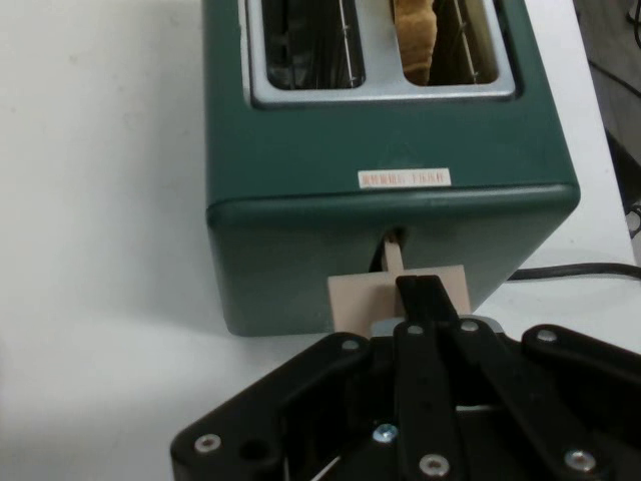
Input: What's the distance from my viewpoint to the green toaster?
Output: About 7.9 inches.
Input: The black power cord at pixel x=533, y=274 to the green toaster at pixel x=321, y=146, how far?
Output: About 8.0 inches.
